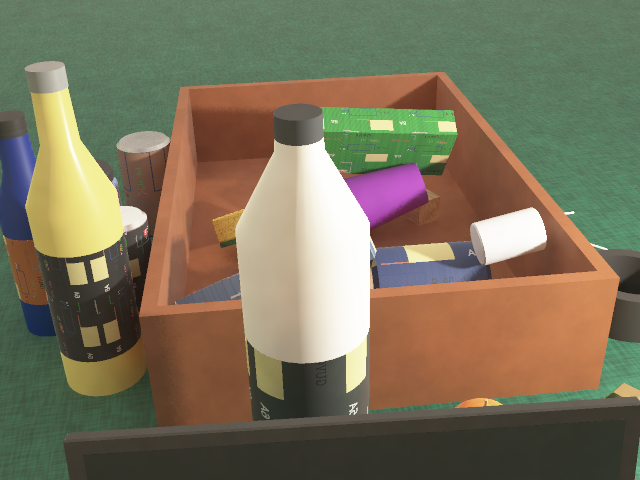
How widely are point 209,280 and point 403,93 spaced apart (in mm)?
467

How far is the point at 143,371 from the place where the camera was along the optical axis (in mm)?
732

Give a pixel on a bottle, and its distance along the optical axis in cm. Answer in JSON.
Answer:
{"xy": [304, 280], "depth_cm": 46.4}

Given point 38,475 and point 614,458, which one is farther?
point 38,475

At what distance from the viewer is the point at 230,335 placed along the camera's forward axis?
626 millimetres

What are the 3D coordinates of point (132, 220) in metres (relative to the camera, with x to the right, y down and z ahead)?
(-0.179, -0.019, 0.724)

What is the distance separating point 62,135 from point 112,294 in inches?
5.75

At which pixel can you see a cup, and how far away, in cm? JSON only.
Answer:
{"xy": [388, 192], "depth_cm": 90.9}

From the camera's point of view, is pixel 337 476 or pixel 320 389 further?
pixel 320 389

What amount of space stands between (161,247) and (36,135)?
0.714m

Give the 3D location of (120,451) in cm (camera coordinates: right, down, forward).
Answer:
(-10.2, 10.9, 38.9)

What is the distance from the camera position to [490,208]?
0.936m

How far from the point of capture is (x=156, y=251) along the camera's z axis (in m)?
0.699

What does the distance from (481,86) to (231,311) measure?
1.006m

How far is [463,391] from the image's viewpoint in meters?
0.682

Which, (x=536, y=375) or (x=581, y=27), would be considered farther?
(x=581, y=27)

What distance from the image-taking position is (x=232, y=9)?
2127 mm

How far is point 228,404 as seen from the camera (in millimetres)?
661

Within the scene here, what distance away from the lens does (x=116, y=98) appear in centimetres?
146.8
